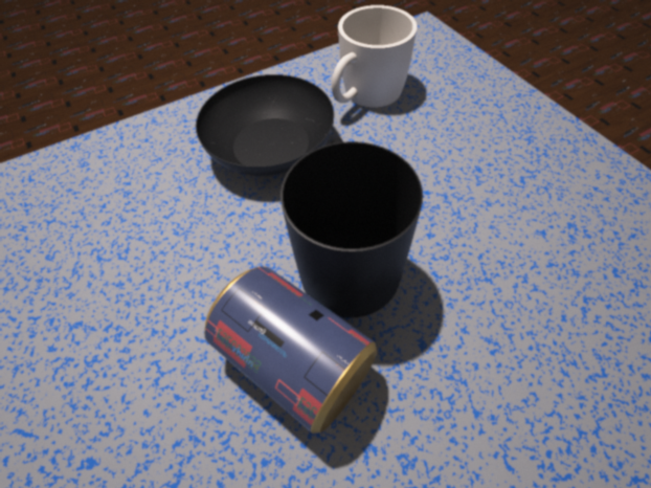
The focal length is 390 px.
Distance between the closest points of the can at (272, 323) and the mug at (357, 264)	0.009 meters
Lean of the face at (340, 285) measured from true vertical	1 degree
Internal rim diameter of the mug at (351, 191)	0.095 meters
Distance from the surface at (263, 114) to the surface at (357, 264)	0.297 meters
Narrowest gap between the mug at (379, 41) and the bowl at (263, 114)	0.009 meters
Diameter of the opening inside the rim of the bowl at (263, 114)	0.147 meters
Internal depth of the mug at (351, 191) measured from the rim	0.111 meters
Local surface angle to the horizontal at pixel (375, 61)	89 degrees
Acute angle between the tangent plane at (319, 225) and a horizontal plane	88 degrees
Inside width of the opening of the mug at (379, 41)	0.079 meters
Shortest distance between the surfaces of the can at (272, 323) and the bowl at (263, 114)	0.117 meters
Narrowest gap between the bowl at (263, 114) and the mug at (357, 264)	0.035 meters
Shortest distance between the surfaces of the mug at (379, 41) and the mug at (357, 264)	0.117 meters
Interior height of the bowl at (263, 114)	0.038 meters
